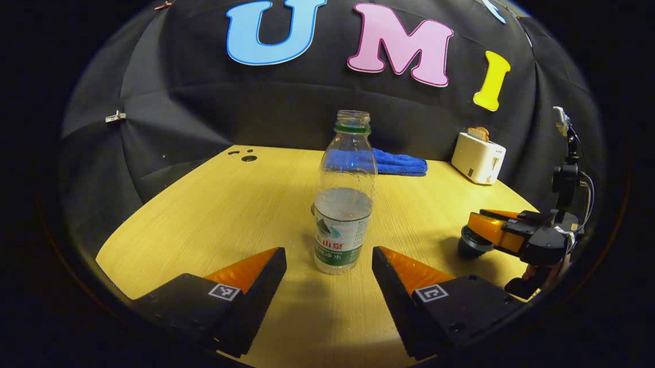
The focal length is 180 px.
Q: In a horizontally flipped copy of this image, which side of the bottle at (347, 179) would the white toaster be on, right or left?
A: left
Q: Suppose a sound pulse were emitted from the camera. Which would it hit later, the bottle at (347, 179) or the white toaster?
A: the white toaster
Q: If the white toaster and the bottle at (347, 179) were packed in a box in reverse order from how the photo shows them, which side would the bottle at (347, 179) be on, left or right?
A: right
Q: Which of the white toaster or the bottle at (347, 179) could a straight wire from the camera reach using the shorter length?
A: the bottle
